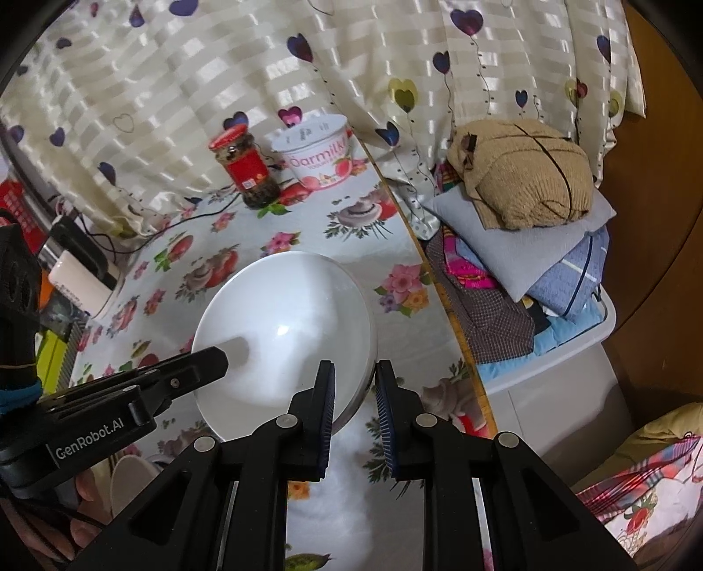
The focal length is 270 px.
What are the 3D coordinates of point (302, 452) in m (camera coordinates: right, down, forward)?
(-0.014, 0.044, 0.068)

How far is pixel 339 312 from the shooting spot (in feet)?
0.514

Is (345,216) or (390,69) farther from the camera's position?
(390,69)

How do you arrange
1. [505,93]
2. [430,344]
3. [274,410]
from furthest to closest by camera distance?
1. [505,93]
2. [430,344]
3. [274,410]

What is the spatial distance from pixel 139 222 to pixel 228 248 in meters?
0.392

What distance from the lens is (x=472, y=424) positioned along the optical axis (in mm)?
158

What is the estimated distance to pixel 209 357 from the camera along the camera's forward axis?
0.439ft

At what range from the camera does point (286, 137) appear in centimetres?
34.7

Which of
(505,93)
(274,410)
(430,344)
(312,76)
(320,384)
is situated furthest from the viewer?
(505,93)

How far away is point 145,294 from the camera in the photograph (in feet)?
1.275

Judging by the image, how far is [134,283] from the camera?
1.424 feet

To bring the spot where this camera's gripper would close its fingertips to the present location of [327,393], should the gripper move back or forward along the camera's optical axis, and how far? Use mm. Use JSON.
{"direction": "back", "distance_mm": 33}

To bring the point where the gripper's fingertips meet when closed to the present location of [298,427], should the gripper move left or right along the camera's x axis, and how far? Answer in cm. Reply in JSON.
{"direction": "left", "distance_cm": 1.7}

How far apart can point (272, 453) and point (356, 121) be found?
0.476m

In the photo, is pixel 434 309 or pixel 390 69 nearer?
pixel 434 309

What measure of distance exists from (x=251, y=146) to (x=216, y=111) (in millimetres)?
140

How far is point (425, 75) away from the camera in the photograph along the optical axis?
0.334 meters

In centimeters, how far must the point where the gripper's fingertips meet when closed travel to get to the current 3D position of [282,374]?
6.0

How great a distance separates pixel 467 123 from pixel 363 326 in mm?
519

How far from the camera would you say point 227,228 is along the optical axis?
0.403 metres

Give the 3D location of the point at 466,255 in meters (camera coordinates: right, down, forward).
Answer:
(0.227, -0.084, 0.493)

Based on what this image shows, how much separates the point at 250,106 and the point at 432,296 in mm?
429

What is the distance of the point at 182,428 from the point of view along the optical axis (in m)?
0.222

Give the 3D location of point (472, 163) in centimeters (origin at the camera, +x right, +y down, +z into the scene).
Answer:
(20.7, -23.1, 38.5)

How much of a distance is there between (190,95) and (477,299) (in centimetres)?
65.0

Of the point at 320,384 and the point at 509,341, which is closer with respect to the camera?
the point at 320,384

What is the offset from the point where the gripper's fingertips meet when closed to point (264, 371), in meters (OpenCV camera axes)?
(-0.058, 0.011, 0.038)
